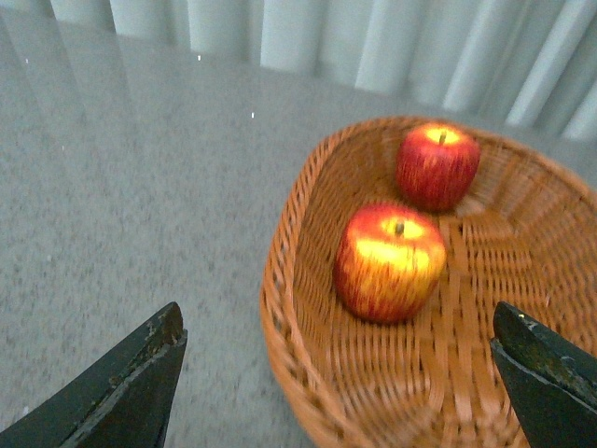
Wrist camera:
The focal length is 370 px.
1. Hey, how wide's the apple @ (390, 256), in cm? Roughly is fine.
About 6 centimetres across.
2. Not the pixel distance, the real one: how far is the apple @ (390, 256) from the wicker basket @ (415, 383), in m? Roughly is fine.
About 0.08 metres apart.
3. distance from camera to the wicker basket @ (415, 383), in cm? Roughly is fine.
22 centimetres from the camera.
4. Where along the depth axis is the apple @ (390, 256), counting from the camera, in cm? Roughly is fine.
Its depth is about 21 centimetres.
